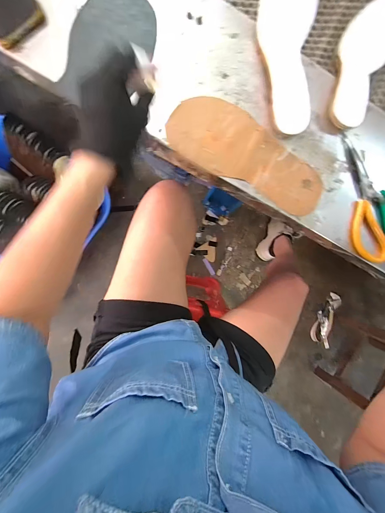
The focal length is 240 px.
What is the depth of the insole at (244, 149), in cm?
35.4
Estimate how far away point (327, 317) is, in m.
1.129
